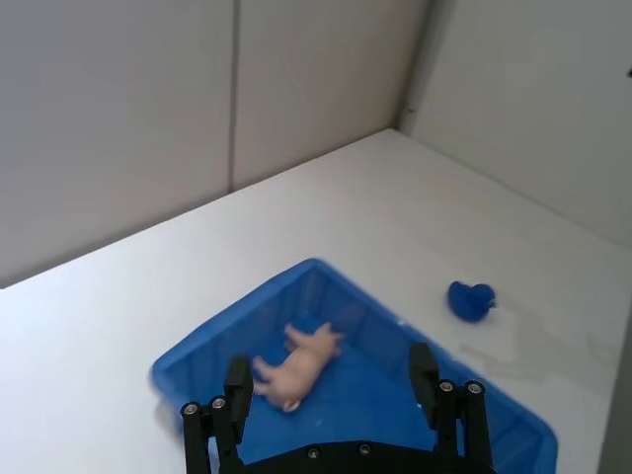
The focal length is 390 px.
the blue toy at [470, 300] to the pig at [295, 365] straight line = 217 mm
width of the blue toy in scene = 49 mm
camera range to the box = 357 mm
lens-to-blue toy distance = 426 mm
